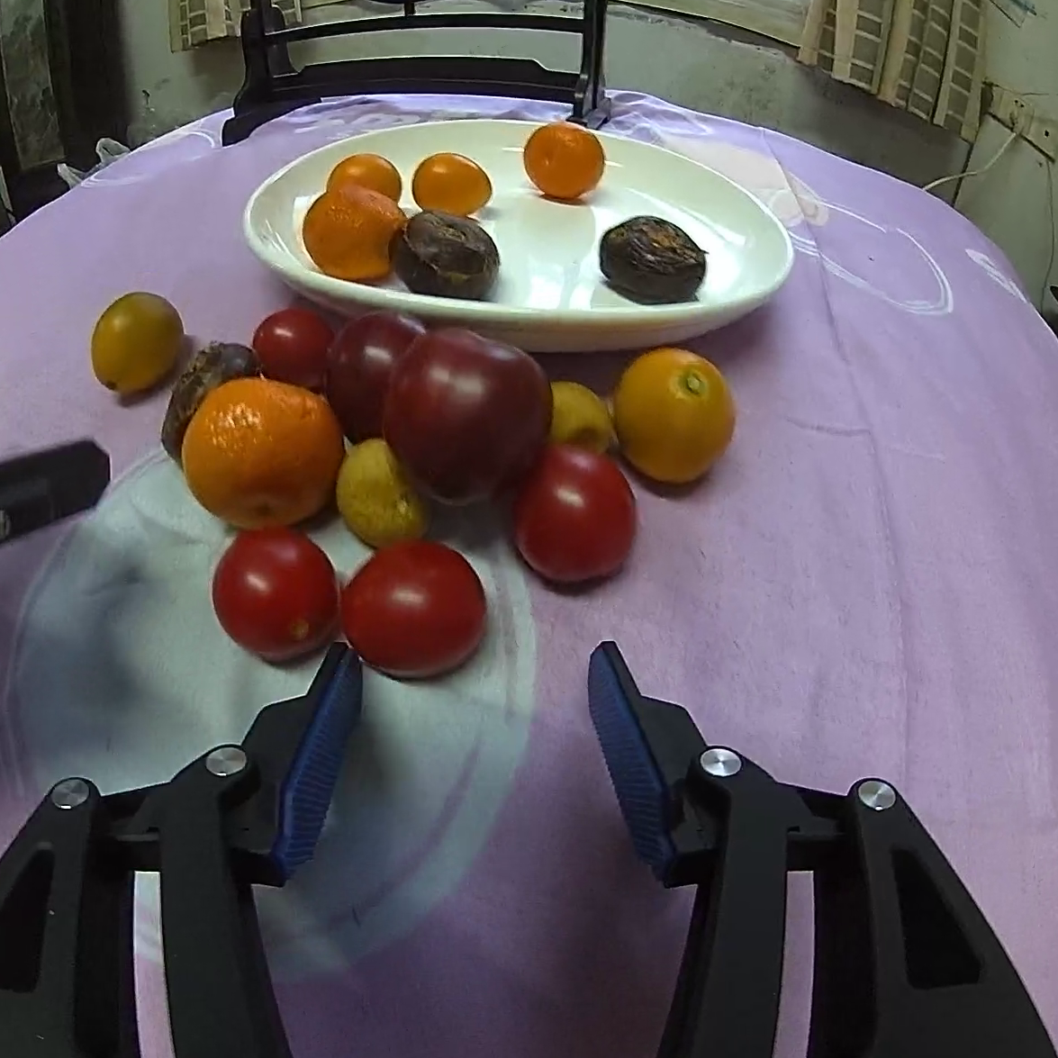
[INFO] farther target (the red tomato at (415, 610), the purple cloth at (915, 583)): The purple cloth.
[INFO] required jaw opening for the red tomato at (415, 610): 0.03 metres.
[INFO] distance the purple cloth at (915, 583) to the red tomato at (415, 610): 0.15 metres.
